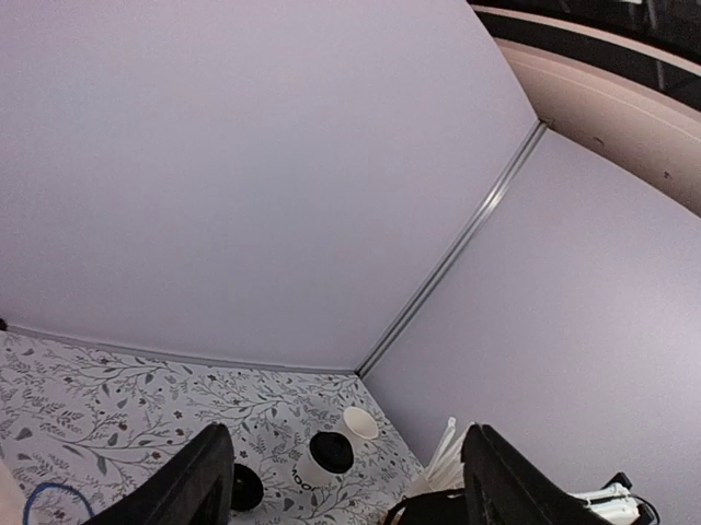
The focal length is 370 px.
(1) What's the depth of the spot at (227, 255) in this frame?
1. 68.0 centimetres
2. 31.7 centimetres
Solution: 1.
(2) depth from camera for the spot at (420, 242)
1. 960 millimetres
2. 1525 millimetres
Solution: 1.
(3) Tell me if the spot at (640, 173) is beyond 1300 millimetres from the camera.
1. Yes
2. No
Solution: 2.
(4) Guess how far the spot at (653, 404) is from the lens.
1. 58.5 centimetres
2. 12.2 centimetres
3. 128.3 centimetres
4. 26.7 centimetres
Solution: 1.
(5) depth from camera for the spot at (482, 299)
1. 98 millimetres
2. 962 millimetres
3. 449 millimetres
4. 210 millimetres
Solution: 2.
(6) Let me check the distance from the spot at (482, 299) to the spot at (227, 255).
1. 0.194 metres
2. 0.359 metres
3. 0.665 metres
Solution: 3.
